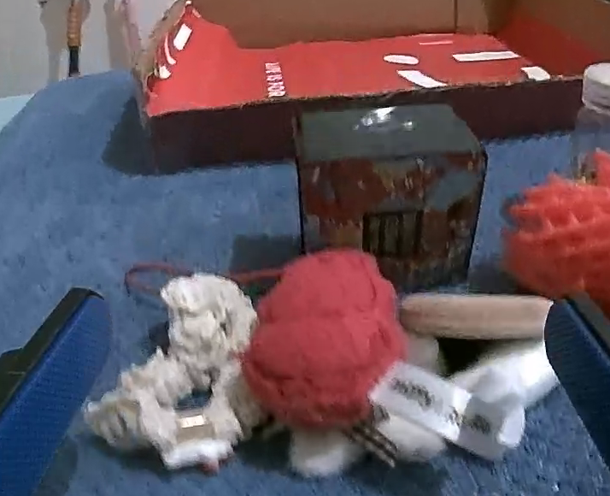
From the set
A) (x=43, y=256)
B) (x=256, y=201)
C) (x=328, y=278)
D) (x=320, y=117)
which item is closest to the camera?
(x=328, y=278)

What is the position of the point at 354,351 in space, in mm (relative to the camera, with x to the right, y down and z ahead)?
(13, 27, 135)

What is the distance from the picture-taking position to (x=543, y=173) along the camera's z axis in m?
0.276

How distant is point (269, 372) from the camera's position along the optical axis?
0.139 m

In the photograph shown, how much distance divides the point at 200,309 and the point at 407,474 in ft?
0.274

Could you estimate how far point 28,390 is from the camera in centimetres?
7.8

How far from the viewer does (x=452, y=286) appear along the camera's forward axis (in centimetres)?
21.3

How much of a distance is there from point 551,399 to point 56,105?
1.424ft

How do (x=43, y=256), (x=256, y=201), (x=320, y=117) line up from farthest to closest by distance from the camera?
1. (x=256, y=201)
2. (x=43, y=256)
3. (x=320, y=117)

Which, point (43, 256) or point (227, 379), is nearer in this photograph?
point (227, 379)

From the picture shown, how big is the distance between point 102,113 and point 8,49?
118.4 centimetres

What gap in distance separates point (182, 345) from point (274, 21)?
0.417 meters

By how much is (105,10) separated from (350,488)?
1395 mm

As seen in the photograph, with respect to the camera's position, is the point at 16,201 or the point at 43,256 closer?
the point at 43,256

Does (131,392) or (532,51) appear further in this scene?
(532,51)

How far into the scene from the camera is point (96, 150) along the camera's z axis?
0.333 m

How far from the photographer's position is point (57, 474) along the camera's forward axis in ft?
0.472

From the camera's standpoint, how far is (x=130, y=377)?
0.504ft

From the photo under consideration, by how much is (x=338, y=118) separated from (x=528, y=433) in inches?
5.23

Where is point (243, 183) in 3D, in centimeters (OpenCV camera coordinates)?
(-3.4, -3.5, 28.7)

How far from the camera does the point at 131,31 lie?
47.89 inches

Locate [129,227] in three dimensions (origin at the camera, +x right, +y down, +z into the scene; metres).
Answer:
(-0.089, -0.008, 0.257)

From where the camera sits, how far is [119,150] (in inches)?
12.99
